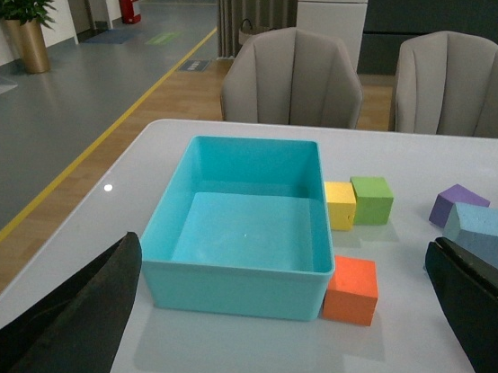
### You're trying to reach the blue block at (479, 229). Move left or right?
right

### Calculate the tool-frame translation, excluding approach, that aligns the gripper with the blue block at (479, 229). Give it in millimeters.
right: 278 millimeters, down: 212 millimeters

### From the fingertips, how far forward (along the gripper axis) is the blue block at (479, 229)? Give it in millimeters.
approximately 268 millimeters

